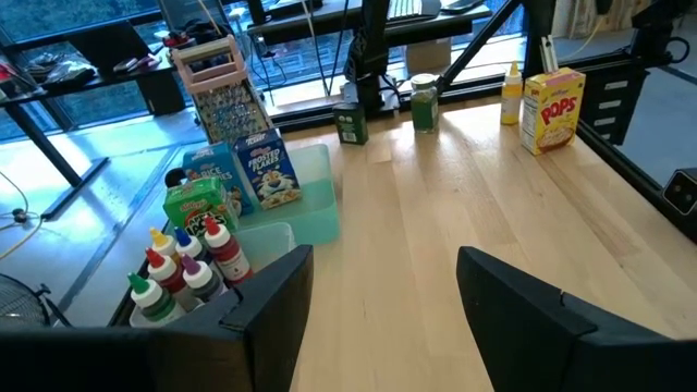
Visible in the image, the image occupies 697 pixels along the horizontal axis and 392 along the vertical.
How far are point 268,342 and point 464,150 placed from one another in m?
0.625

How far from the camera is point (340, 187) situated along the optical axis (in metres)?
0.626

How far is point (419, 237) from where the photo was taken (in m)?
0.497

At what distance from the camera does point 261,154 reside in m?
0.549

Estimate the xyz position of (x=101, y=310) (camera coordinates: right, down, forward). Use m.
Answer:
(-1.153, 0.515, 1.609)

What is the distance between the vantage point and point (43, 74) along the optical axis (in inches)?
79.82

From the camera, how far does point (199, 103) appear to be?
0.638m

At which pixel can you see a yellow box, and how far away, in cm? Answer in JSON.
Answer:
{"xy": [552, 109], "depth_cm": 54.6}

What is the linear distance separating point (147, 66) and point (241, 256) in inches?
73.39

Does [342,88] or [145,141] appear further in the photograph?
[145,141]

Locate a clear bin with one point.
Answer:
[272,240]

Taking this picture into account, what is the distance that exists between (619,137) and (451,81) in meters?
0.441

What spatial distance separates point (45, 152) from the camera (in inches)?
94.87

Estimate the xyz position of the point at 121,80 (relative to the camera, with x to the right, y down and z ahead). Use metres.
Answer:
(-1.220, -0.632, 1.848)

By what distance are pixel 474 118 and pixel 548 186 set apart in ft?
0.818

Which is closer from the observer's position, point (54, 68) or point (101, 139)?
point (54, 68)

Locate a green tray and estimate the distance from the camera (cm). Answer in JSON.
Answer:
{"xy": [316, 212], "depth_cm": 48.5}

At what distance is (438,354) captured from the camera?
365 mm

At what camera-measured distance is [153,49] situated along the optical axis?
79.33 inches

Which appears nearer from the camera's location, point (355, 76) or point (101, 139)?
point (355, 76)
